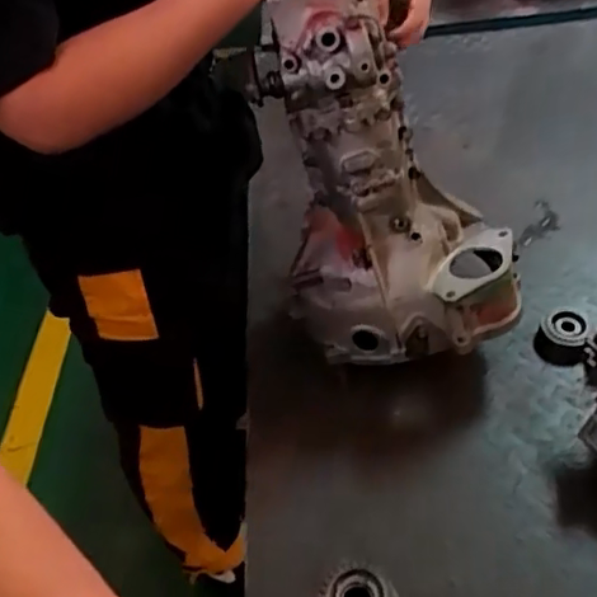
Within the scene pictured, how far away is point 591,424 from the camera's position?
0.77 metres

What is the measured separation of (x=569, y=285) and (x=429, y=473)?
34.9cm

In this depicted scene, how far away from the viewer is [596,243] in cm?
104.0

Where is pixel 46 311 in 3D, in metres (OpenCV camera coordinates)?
(-0.327, 0.017, 0.980)

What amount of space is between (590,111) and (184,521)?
3.291 feet

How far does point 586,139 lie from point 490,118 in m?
0.17

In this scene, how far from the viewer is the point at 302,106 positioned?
742 millimetres

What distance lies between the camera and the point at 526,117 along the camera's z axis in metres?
1.28

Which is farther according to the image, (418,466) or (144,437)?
(144,437)

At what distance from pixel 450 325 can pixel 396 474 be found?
0.18 m

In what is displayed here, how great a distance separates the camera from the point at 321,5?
2.311ft

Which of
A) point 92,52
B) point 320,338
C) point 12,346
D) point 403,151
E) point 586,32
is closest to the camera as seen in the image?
point 92,52

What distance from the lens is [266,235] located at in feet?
3.85

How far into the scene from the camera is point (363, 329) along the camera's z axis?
0.84m

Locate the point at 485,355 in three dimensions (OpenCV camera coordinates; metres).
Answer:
(0.239, 0.072, 0.927)

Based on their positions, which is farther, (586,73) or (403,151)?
(586,73)

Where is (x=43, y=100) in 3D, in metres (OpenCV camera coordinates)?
(-0.219, -0.171, 0.643)

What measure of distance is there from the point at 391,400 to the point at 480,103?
66.1 centimetres

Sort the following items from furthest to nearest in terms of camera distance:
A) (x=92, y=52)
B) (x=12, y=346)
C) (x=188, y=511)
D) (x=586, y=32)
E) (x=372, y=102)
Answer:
(x=586, y=32), (x=188, y=511), (x=12, y=346), (x=372, y=102), (x=92, y=52)

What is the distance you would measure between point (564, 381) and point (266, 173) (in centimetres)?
61.3

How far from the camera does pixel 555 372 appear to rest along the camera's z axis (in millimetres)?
909

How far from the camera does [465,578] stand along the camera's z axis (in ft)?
2.46

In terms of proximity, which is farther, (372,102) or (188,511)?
(188,511)
